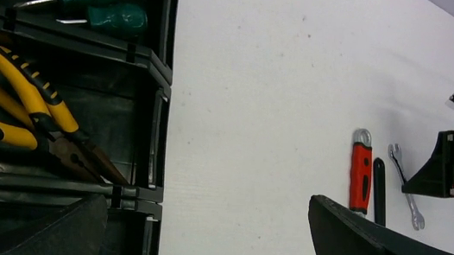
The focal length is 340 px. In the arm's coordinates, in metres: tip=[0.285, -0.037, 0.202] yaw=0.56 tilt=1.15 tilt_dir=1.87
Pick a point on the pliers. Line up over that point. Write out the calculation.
Pliers: at (55, 134)
Where the gripper would land: (127, 215)
Gap right in the image: about -0.055 m
Gap up in the image: about 0.064 m
Image right, in the arm's axes = (cos(yaw), sin(yaw)) = (cos(0.56), sin(0.56)) = (0.847, 0.531)
Image up, in the arm's axes = (-sin(yaw), cos(yaw)) = (-0.531, 0.847)
Move = gap right * image right + gap up * image up = -0.055 * (0.847, 0.531) + 0.064 * (-0.531, 0.847) = (-0.081, 0.025) m
Target = tip + move = (0.285, -0.037) + (-0.081, 0.025) = (0.204, -0.012) m
Distance to move = sqrt((-0.081)^2 + 0.025^2) = 0.085 m
Lined up before moving (within 0.02 m)? 0.085 >= 0.02, so no
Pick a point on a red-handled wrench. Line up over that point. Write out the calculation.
Red-handled wrench: at (362, 153)
Where the gripper would land: (127, 215)
Gap right in the image: about 0.362 m
Gap up in the image: about 0.101 m
Image right, in the arm's axes = (cos(yaw), sin(yaw)) = (cos(0.56), sin(0.56)) = (0.847, 0.531)
Image up, in the arm's axes = (-sin(yaw), cos(yaw)) = (-0.531, 0.847)
Move = gap right * image right + gap up * image up = 0.362 * (0.847, 0.531) + 0.101 * (-0.531, 0.847) = (0.253, 0.278) m
Target = tip + move = (0.285, -0.037) + (0.253, 0.278) = (0.538, 0.241) m
Distance to move = sqrt(0.253^2 + 0.278^2) = 0.376 m
Lined up before moving (within 0.02 m)? 0.376 >= 0.02, so no
